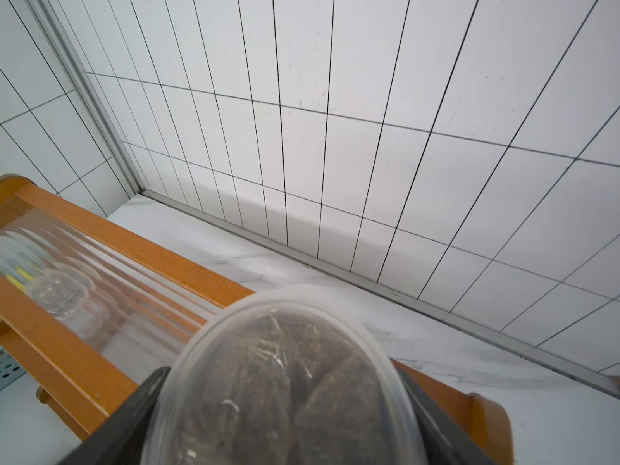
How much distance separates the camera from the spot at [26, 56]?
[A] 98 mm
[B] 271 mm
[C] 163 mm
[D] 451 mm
D
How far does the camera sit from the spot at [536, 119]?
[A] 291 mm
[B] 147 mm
A
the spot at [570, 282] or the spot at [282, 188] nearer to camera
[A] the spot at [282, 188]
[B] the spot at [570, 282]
B
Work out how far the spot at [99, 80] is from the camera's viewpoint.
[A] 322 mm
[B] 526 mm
B
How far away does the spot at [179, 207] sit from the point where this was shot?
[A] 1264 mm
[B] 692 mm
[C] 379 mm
B
